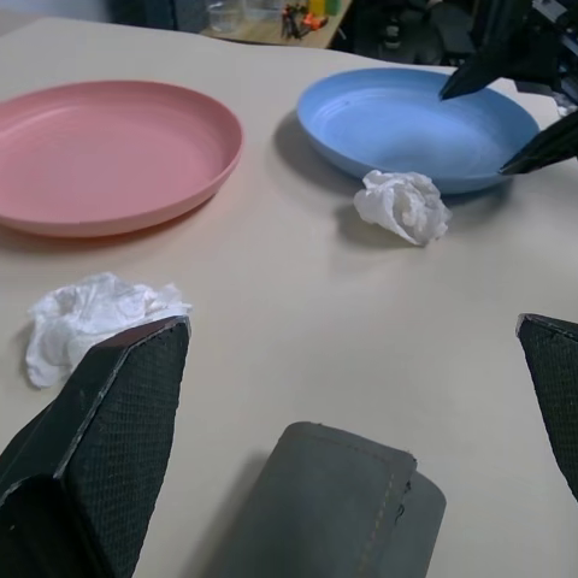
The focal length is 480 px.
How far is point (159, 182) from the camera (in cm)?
33.1
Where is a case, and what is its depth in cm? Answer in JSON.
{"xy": [340, 505], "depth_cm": 14.9}
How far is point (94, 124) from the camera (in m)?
0.385
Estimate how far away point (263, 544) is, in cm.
14.5
